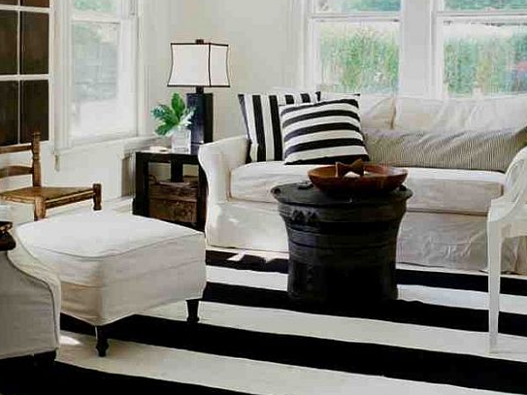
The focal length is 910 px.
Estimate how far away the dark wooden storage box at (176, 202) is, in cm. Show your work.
Endpoints: (148, 200), (198, 200)
Physical span ≈ 30.2 cm
Span in the image = 198 - 148 = 50 px
Depth = focal length * physical span / span in the image = 910 * 30.2 / 50 = 549.6 cm
